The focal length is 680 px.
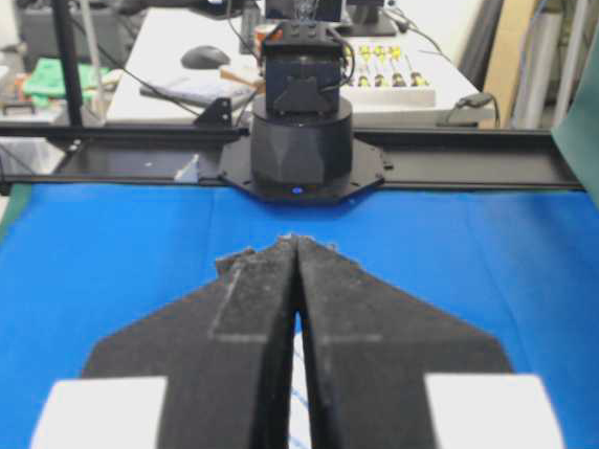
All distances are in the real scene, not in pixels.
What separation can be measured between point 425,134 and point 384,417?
841 mm

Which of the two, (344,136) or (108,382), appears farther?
(344,136)

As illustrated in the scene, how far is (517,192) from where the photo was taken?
79.0cm

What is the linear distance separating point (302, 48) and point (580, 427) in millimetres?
431

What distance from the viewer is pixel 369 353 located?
0.279ft

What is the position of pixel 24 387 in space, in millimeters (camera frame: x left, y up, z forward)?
(202, -120, 499)

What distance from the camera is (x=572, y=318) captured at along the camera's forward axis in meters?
0.593

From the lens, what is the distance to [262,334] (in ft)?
0.309

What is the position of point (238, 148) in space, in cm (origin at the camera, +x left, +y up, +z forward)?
(7.5, 9.3, 83.1)

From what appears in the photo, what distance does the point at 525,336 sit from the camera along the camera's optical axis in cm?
57.3

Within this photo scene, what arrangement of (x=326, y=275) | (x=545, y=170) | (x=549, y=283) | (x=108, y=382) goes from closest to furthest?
(x=108, y=382), (x=326, y=275), (x=549, y=283), (x=545, y=170)

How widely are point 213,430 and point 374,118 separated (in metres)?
1.007

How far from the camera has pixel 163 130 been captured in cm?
89.2

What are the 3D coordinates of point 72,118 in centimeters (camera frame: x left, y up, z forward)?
(30.1, 14.0, 90.1)

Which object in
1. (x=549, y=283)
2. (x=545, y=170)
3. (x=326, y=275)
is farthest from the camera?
(x=545, y=170)

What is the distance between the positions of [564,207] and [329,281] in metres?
0.703

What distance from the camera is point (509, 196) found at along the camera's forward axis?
77.7 centimetres

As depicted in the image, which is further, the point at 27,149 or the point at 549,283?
the point at 27,149

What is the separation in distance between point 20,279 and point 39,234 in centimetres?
7.8

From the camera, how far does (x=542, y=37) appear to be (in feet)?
8.300

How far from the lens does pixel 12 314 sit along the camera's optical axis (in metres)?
0.570

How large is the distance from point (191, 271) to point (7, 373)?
0.182 metres

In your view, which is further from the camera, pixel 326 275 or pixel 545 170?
pixel 545 170
